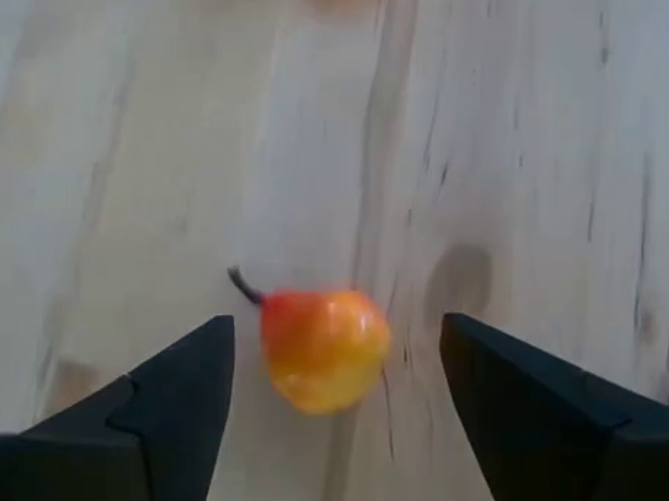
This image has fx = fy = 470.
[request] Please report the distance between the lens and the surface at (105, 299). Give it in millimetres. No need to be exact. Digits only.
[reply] 136
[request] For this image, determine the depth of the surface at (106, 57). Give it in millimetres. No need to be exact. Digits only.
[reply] 151
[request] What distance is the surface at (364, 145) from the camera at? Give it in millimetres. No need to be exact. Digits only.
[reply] 144
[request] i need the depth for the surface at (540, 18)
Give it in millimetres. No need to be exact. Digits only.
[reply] 150
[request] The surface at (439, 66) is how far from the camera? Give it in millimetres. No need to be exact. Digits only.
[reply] 148
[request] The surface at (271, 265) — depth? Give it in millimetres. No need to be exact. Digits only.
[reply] 137
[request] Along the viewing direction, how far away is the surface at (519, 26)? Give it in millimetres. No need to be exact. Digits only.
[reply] 150
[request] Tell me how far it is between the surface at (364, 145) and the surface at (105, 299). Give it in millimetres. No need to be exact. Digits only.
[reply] 91
